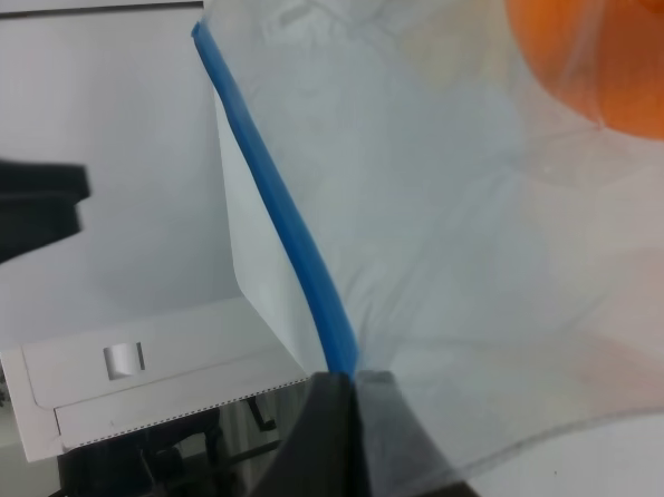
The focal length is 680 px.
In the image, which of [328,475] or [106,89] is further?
[106,89]

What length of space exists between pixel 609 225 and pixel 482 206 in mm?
83

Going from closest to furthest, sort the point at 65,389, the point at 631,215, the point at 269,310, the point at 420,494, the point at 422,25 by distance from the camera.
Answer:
the point at 420,494, the point at 631,215, the point at 422,25, the point at 269,310, the point at 65,389

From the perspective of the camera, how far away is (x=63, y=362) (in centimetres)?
140.5

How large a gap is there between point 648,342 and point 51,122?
70.5 centimetres

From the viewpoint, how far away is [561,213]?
0.934 feet

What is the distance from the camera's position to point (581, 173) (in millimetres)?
264

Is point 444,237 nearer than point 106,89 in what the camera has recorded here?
Yes

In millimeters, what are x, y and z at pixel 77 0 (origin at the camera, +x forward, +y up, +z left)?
(746, 270, 277)

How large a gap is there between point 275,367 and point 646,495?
1.327 m

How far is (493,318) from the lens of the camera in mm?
337

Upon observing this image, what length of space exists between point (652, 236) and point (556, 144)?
54mm

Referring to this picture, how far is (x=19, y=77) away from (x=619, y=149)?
2.271ft

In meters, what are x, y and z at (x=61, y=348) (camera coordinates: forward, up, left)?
(1.392, -0.203, 0.548)

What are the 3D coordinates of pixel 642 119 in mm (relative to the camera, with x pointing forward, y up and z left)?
(230, 43, -104)

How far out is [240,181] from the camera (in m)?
0.761

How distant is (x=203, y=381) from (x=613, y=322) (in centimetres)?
133.4

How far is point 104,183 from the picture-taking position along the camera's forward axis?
830mm

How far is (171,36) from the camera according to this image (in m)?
0.790

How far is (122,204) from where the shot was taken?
33.48 inches

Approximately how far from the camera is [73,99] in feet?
2.553

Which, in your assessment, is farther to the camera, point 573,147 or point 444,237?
point 444,237

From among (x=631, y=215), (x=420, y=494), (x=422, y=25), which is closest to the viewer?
(x=420, y=494)
